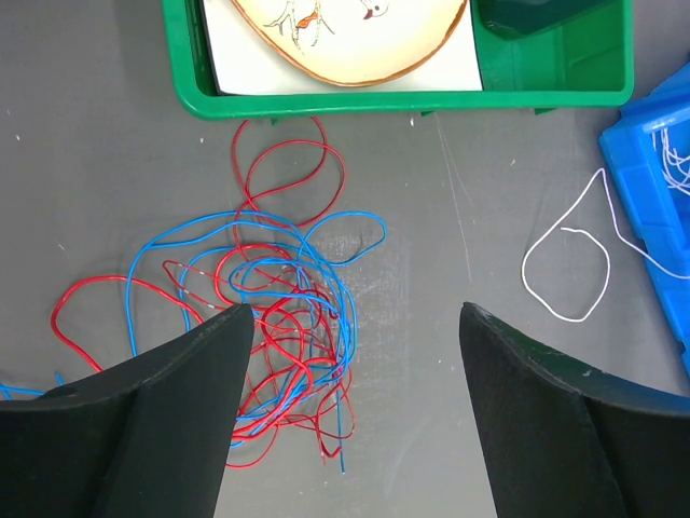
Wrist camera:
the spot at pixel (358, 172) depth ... 0.34 m.
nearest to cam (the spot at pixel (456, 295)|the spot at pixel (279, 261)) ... The spot at pixel (279, 261).
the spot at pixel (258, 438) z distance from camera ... 0.32 m.
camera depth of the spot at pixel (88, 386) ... 0.08 m.
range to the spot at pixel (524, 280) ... 0.41 m.
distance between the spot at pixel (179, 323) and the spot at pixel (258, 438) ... 0.11 m.
